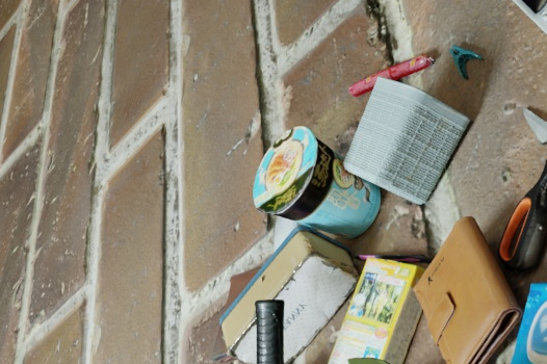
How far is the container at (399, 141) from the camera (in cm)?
106.0
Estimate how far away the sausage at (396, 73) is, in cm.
119.3
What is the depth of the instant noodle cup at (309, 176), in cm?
110.9
